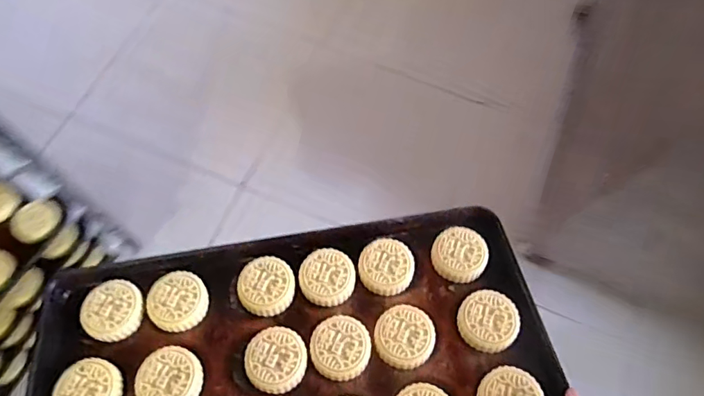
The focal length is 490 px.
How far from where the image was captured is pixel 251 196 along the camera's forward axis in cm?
149.0

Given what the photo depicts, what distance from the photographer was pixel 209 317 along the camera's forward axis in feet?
2.06

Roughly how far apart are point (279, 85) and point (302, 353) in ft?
3.93

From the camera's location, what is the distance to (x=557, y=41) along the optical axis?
1682 millimetres

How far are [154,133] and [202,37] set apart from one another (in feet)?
1.35

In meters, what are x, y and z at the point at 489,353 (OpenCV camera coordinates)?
(0.168, 0.190, 0.599)

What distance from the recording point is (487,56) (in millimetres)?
1781

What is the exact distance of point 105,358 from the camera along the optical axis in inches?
23.75

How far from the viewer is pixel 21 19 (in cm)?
175.6

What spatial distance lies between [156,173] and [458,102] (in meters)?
1.09

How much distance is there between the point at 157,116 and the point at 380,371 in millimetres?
1330

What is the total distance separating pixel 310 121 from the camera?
165.7 cm

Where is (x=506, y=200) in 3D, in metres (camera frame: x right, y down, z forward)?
(0.524, 0.009, 1.663)

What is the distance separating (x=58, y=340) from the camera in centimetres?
60.0

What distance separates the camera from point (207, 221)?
4.834 ft

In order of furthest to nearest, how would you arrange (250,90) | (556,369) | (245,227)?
1. (250,90)
2. (245,227)
3. (556,369)

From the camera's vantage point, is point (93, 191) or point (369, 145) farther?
point (369, 145)

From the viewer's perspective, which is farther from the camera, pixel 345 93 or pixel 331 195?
pixel 345 93

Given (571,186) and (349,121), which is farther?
(349,121)

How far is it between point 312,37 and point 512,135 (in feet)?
2.61

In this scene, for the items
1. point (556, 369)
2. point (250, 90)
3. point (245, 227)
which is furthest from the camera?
point (250, 90)

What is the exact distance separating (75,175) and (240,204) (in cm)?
51.6

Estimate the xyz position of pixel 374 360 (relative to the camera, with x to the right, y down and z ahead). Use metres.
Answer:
(0.027, 0.200, 0.603)
